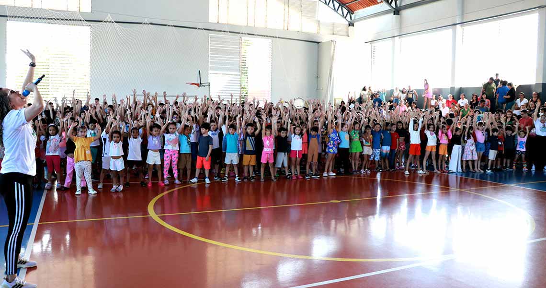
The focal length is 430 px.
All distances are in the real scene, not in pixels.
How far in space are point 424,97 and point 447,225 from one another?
1463 centimetres

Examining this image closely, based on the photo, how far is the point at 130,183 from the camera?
9531 millimetres

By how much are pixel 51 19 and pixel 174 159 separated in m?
10.4

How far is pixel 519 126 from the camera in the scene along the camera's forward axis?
13.3 meters

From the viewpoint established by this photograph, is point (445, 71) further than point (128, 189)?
Yes

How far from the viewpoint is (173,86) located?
795 inches

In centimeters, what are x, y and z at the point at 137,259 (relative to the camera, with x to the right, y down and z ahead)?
(-147, 125, 464)

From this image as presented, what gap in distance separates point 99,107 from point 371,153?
23.5 feet

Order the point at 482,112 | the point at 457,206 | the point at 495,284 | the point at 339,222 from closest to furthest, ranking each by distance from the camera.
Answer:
the point at 495,284 → the point at 339,222 → the point at 457,206 → the point at 482,112

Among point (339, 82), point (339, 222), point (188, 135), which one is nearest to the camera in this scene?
point (339, 222)

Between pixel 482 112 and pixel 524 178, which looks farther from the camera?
pixel 482 112

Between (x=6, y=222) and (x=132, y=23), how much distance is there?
49.0ft

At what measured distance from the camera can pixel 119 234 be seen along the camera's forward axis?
561 cm

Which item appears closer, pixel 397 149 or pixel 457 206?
pixel 457 206

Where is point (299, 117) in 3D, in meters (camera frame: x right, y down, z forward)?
(0.72, -0.72, 11.68)

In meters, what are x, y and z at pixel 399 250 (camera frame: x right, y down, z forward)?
(1.51, 1.27, 5.10)

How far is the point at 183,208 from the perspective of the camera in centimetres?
711

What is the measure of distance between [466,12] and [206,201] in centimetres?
1659

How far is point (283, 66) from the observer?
76.8 feet

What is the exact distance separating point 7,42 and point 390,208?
679 inches

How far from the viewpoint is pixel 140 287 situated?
3.89 m

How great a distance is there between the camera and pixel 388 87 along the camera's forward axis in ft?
76.1

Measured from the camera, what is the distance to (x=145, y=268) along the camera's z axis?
4.38 m
